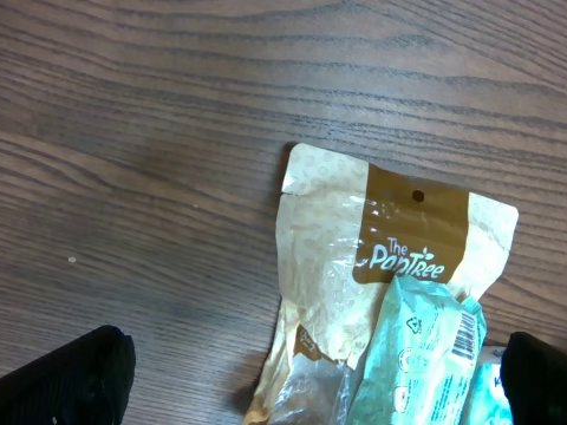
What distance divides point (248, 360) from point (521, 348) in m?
0.190

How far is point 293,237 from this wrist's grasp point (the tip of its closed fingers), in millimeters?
105

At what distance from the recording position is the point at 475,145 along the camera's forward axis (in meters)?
0.224

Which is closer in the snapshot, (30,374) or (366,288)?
(30,374)

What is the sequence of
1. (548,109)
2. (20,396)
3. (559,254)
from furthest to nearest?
(559,254), (548,109), (20,396)

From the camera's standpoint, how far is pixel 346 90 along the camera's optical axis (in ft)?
0.701

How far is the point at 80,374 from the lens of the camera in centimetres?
8.2

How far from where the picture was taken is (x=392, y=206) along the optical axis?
0.661 feet

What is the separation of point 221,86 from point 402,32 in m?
0.105

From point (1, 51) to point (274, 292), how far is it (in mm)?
190

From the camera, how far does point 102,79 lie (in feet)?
0.678

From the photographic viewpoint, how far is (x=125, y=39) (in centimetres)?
20.3

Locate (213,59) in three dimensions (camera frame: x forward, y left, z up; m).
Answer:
(0.207, 0.037, 0.081)

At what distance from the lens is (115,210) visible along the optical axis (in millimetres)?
221

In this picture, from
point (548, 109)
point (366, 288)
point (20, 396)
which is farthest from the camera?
point (548, 109)

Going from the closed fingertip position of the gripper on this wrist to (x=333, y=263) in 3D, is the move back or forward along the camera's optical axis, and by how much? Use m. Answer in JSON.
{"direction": "forward", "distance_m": 0.098}

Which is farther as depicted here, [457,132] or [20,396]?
[457,132]

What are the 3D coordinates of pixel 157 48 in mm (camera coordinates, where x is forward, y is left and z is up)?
(205, 65, 85)

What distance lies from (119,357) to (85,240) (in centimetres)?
14.4

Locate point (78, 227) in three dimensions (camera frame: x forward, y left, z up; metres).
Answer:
(0.222, 0.113, -0.008)

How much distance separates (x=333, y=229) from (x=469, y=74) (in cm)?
12.3

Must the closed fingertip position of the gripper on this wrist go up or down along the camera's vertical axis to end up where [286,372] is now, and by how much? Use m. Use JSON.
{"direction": "down", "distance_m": 0.063}

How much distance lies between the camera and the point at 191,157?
8.55 inches

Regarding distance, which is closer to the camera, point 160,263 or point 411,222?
point 411,222

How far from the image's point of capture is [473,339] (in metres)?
0.208

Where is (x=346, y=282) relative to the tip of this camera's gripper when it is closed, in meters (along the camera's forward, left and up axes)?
(0.100, -0.026, -0.002)

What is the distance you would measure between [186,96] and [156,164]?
41mm
